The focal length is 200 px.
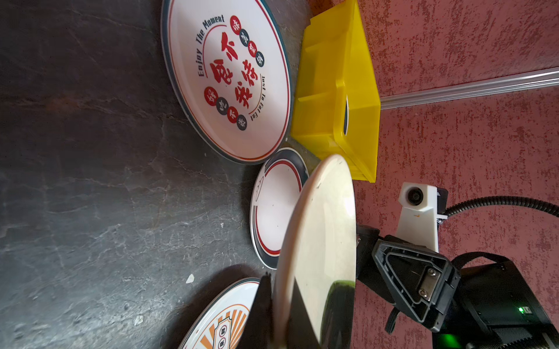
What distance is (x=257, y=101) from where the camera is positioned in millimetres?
275

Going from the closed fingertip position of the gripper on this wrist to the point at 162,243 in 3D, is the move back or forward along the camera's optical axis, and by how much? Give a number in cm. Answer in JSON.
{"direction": "forward", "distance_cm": 8.5}

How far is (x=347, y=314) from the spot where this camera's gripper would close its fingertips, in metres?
0.117

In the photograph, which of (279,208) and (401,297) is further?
(279,208)

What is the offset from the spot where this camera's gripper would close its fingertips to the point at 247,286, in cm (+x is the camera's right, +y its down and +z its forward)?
(-3.8, 8.6, 15.9)

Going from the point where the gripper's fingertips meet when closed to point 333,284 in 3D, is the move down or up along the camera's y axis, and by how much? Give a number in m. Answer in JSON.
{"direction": "down", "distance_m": 0.039}

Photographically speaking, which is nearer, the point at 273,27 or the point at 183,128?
the point at 183,128

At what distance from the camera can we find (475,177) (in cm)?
59.6

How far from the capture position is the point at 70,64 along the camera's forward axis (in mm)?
128

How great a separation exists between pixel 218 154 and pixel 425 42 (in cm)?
59.6

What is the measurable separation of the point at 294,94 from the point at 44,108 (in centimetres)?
32.2

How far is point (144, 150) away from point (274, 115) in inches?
7.16

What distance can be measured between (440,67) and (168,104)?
73.5cm

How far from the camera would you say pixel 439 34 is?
46.9 centimetres

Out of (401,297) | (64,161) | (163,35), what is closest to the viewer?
(64,161)

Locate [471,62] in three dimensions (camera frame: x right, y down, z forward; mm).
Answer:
(536, -286, 541)

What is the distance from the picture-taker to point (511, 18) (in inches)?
16.30

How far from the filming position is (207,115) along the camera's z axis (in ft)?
0.680

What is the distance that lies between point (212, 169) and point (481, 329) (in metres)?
0.347

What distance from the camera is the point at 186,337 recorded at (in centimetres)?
18.2

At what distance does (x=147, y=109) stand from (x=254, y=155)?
12.2 cm

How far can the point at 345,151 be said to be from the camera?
0.351 metres

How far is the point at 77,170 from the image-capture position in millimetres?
132

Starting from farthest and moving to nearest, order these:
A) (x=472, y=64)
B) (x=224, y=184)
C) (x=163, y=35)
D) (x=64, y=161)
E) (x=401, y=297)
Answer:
1. (x=472, y=64)
2. (x=224, y=184)
3. (x=401, y=297)
4. (x=163, y=35)
5. (x=64, y=161)

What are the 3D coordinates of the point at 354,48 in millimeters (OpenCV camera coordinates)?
(168, -254, 427)

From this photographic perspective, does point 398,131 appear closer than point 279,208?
No
